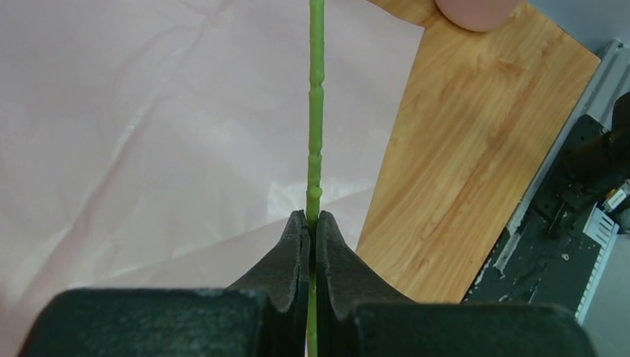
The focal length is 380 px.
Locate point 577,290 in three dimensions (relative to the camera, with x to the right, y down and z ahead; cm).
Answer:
(31.2, 13.4, 44.0)

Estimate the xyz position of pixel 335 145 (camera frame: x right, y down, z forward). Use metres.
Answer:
(0.025, -0.039, 0.444)

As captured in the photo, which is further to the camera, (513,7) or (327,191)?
(513,7)

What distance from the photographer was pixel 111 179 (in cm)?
37.2

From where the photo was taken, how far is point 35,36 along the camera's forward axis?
407mm

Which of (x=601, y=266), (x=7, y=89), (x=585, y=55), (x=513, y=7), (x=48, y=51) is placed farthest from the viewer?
(x=585, y=55)

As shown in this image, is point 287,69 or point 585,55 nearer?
point 287,69

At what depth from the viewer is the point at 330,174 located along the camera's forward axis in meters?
0.43

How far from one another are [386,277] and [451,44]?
36.1cm

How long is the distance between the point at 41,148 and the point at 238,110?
0.20m

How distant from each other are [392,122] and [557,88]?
29.8 centimetres

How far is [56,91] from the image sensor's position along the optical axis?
39.0 centimetres

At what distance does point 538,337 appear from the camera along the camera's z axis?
3.1 cm

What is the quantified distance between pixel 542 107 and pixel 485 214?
215mm

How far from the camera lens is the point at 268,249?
15.09 inches

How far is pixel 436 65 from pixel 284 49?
21.7cm

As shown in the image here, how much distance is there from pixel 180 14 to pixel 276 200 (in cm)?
26.6

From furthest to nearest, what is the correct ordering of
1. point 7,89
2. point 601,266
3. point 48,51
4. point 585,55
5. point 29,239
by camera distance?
1. point 585,55
2. point 601,266
3. point 48,51
4. point 7,89
5. point 29,239

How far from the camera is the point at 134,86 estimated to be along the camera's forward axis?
0.41 metres

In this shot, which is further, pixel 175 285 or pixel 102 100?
pixel 102 100

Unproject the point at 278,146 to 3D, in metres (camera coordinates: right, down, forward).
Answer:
(-0.041, -0.037, 0.427)

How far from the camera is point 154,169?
386 mm

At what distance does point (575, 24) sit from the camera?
2.166 ft
